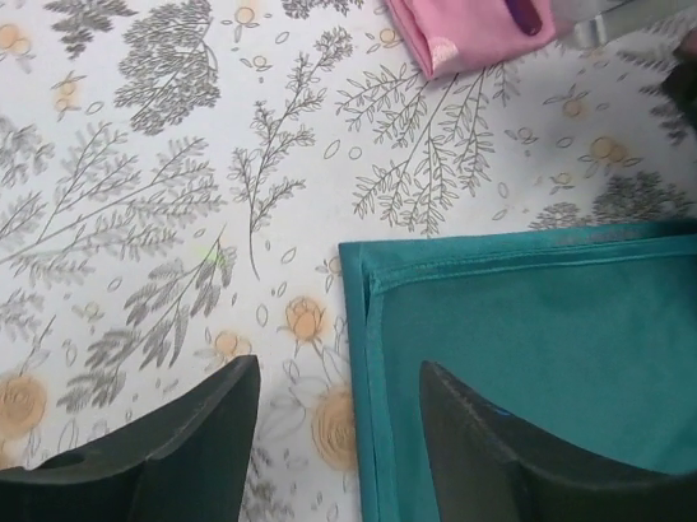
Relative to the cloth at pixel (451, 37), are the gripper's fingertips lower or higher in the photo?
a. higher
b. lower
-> b
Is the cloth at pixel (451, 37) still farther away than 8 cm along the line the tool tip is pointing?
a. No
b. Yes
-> b
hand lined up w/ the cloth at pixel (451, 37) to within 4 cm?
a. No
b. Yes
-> a
